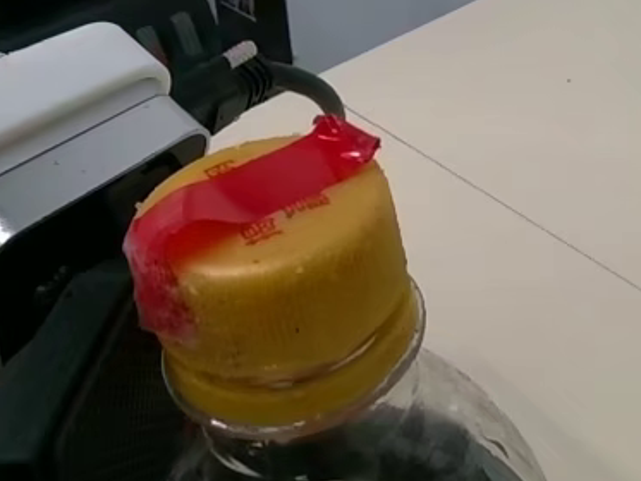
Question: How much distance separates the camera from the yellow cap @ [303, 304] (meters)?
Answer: About 0.07 m.

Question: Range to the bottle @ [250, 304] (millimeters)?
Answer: The bottle @ [250, 304] sits about 64 mm away.

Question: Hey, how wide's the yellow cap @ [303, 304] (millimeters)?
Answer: 28 mm wide.

